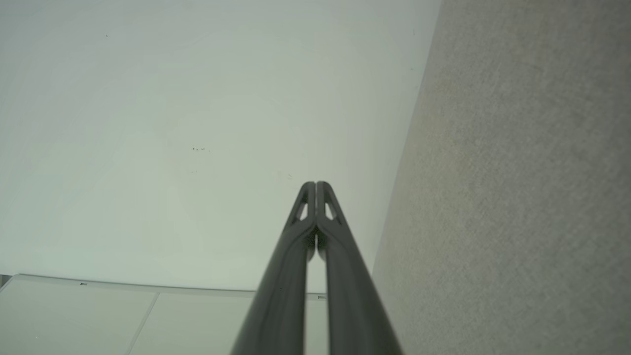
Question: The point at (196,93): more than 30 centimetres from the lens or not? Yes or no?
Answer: yes

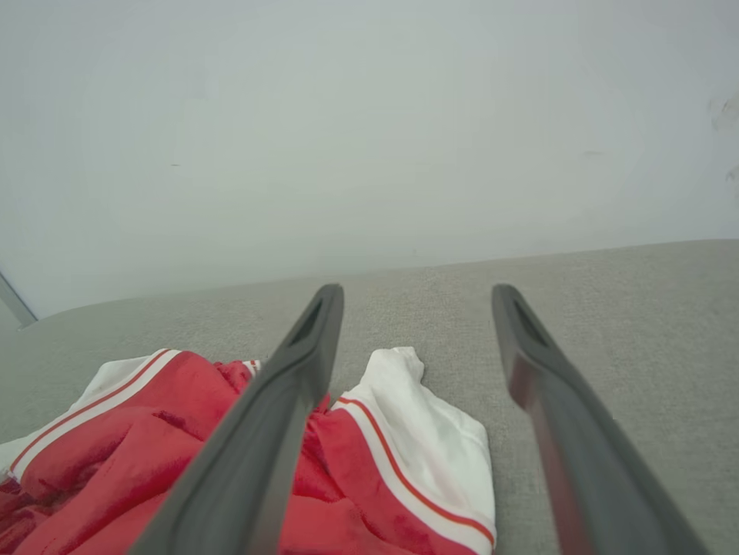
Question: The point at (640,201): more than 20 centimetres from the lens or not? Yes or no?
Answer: yes

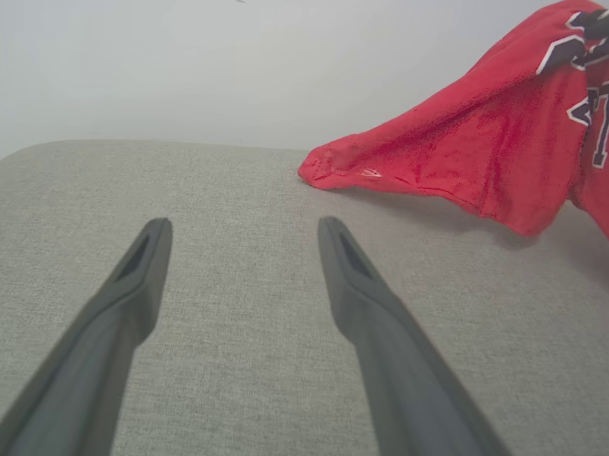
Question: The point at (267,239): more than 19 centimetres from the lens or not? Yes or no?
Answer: yes

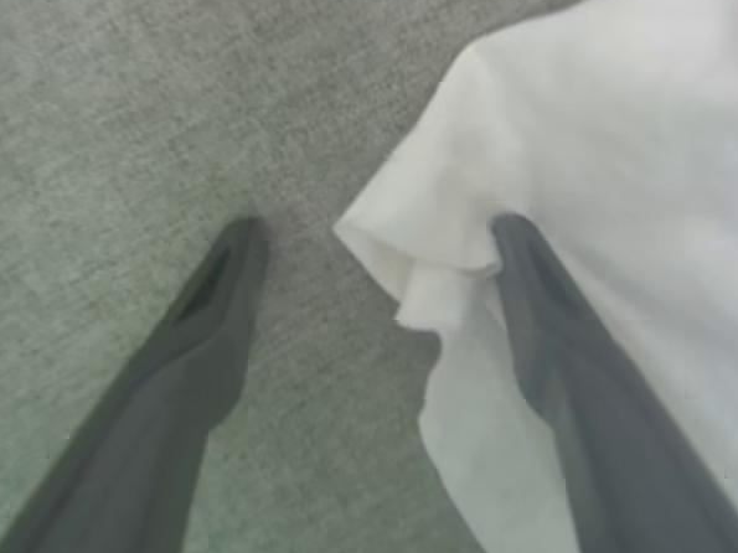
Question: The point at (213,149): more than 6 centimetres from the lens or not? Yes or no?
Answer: yes

